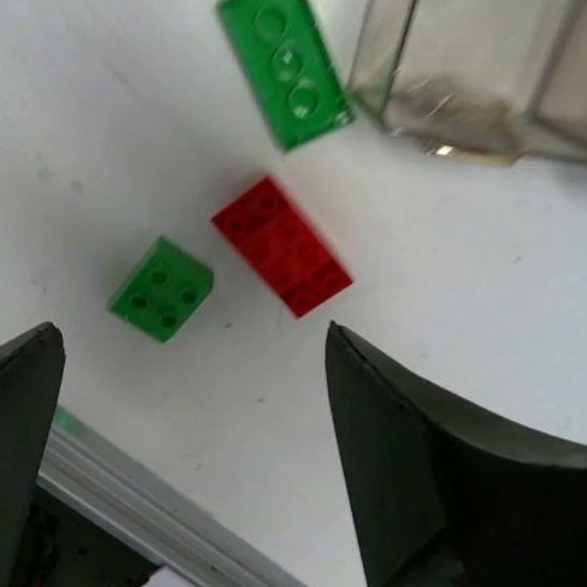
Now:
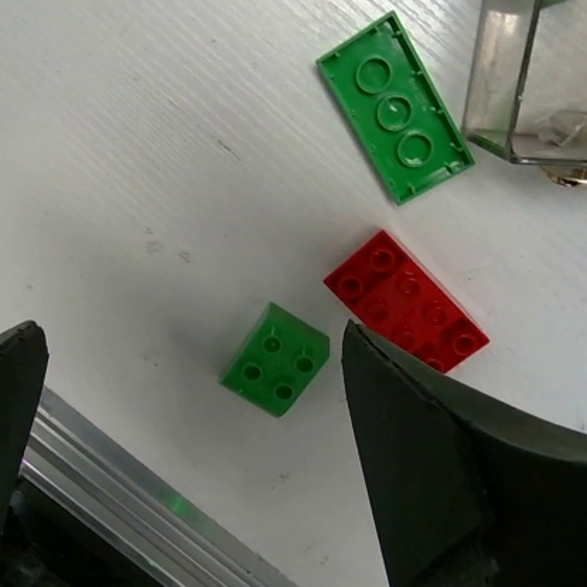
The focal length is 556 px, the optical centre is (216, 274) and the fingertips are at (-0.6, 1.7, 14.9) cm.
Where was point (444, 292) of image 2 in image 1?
[318, 237]
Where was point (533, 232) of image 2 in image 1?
[401, 187]
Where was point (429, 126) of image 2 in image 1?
[318, 81]
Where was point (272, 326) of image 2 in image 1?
[160, 260]
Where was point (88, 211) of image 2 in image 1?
out of view
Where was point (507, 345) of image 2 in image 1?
[368, 286]
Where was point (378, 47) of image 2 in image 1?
out of view
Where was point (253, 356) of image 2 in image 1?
[140, 287]
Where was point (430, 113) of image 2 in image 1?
[320, 69]
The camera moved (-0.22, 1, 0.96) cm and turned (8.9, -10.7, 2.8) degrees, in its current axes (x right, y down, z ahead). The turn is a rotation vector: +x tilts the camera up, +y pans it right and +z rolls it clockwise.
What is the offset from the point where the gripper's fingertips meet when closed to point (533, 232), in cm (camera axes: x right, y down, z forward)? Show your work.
Match in image 1: (401, 187)
Lens distortion: small
Corrected for the turn = (401, 187) rotated by (-8.9, 10.7, -2.8) degrees = (519, 258)
Parallax in y = 258 - 232 = 26 px
Pixels from centre = 258 - 274 = -16 px
Depth = (focal length · move down - pixels from centre · move ahead) / parallax = (556 · 1 - (-16) · 0.96) / 26 = (556 - (-15.36)) / 26 = 571.36 / 26 = 22.0 cm
Right of the camera ≈ 12.7 cm
Down from the camera ≈ -1.7 cm
Offset = (right, down, depth) - fingertips = (12.7, -1.7, 22.0) - (-0.6, 1.7, 14.9) = (13.3, -3.4, 7.1) cm
Is that point where the fingertips would close? no
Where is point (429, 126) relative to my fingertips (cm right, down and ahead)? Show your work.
Match in image 1: (318, 81)
Lens distortion: small
Corrected for the turn = (318, 81) rotated by (-8.9, 10.7, -2.8) degrees = (416, 159)
Parallax in y = 159 - 126 = 33 px
Pixels from centre = 159 - 274 = -115 px
Depth = (focal length · move down - pixels from centre · move ahead) / parallax = (556 · 1 - (-115) · 0.96) / 33 = (556 - (-110.4)) / 33 = 666.4 / 33 = 20.2 cm
Right of the camera = (x - centre x) · depth / focal length = (429 - 216) · 20.2 / 556 = 7.7 cm
Down from the camera = (y - centre y) · depth / focal length = (126 - 274) · 20.2 / 556 = -5.4 cm
Offset = (right, down, depth) - fingertips = (7.7, -5.4, 20.2) - (-0.6, 1.7, 14.9) = (8.3, -7.1, 5.3) cm
Is that point where the fingertips would close? no
